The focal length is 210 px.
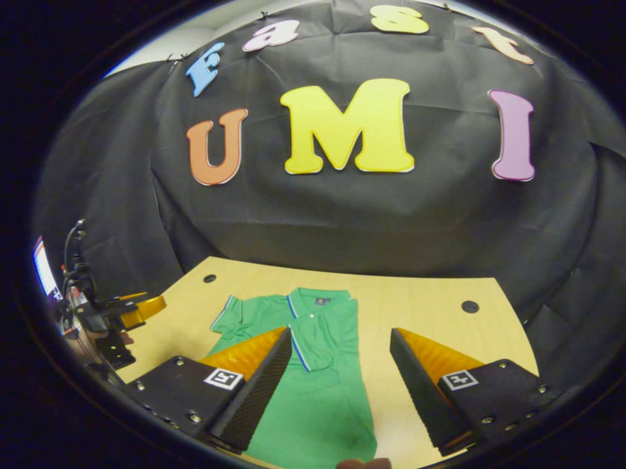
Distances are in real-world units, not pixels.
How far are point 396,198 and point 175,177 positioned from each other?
0.81 m

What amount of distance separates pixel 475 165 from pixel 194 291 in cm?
89.5

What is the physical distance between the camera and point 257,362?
0.09 meters

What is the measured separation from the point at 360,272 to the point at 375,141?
0.43 meters

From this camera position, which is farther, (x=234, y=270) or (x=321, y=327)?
(x=234, y=270)

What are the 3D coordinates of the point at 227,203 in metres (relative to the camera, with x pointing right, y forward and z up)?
(-0.293, 0.661, 0.119)

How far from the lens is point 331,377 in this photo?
0.967 ft

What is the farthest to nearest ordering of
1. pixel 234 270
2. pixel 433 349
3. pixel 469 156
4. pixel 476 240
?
pixel 234 270 > pixel 476 240 > pixel 469 156 > pixel 433 349

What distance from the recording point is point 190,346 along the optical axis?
0.37 metres

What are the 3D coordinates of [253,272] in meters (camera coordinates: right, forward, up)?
(-0.202, 0.669, -0.142)

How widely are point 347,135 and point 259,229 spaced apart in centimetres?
41.7

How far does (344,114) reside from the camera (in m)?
0.44

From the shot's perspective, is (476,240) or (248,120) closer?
(476,240)

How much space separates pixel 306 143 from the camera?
1.662 feet

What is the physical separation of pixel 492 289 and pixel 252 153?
85.0 cm

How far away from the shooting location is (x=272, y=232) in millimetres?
657

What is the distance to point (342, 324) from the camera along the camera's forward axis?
1.393 feet

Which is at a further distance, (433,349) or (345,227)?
(345,227)

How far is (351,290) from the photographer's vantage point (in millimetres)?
543

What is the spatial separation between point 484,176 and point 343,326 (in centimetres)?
53.2

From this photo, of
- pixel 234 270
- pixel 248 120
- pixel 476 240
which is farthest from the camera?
pixel 234 270

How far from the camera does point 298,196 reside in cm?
57.5

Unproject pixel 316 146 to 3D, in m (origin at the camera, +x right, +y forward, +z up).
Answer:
(0.003, 0.502, 0.261)
